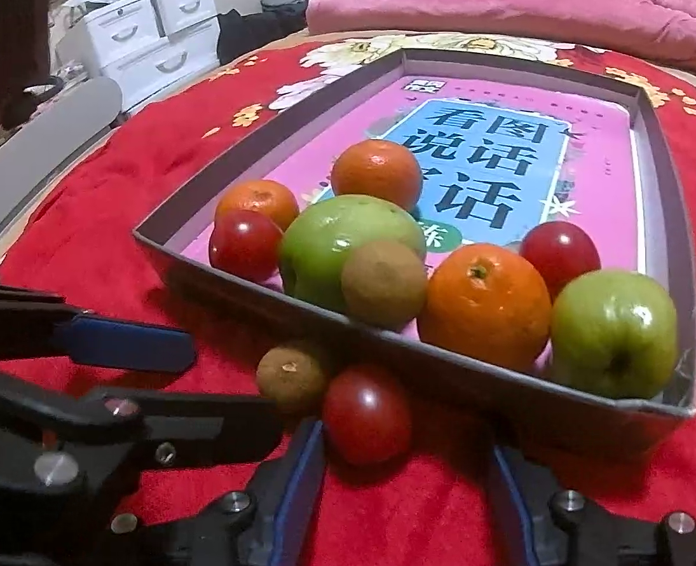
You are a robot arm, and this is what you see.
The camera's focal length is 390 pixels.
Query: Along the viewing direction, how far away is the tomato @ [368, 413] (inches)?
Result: ~4.1 inches
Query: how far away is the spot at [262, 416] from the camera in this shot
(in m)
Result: ~0.099 metres
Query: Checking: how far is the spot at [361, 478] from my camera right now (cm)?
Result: ~10.7 centimetres
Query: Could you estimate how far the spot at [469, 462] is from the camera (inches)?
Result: ~4.1 inches
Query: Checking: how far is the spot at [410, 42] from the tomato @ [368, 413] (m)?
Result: ~0.483 metres
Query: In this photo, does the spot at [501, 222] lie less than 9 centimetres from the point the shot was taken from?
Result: no
